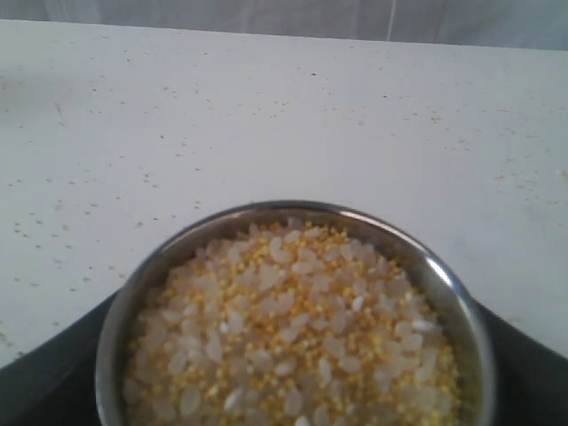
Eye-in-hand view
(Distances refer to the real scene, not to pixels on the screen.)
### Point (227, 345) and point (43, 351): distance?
About 29mm, straight-line.

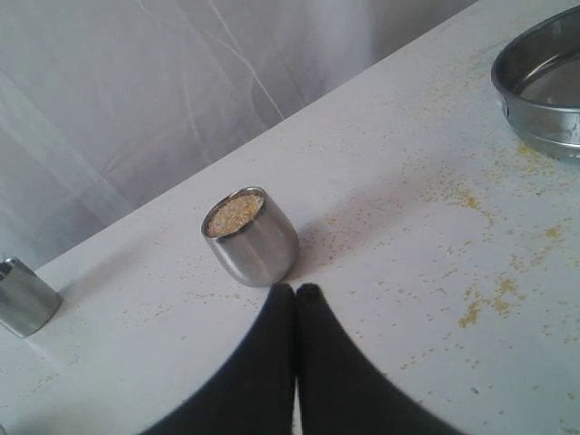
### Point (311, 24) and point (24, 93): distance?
About 477mm, straight-line.

